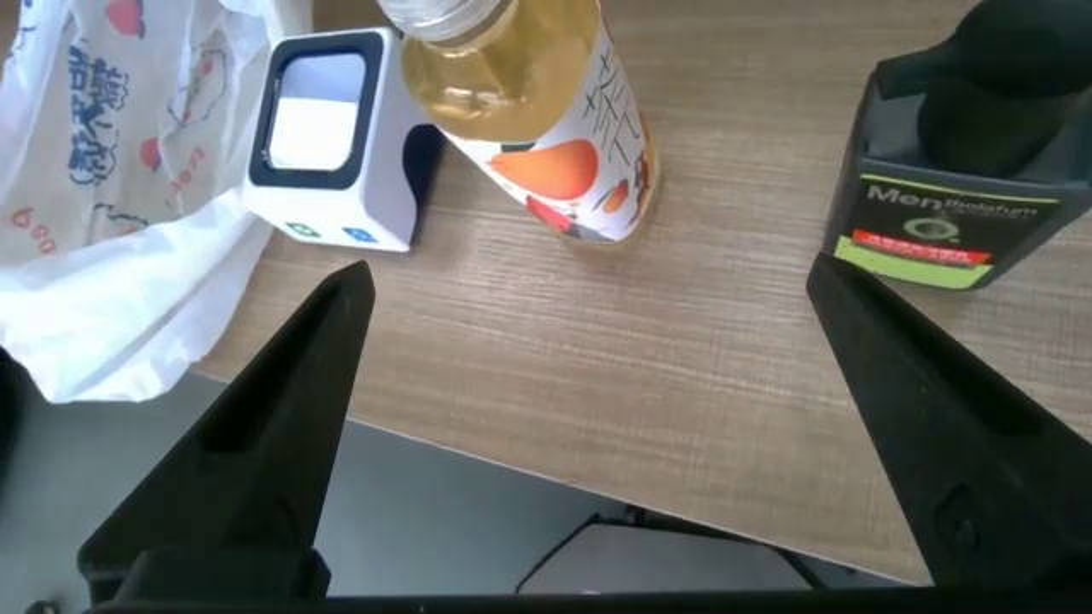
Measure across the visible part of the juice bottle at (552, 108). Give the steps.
Real size: about 6.9 cm
Endpoints: (456, 146), (626, 80)
Size in the image = sqrt((626 - 456)^2 + (146 - 80)^2) = 182 px
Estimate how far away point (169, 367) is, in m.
0.364
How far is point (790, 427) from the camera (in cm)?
24.6
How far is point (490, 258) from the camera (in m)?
0.324
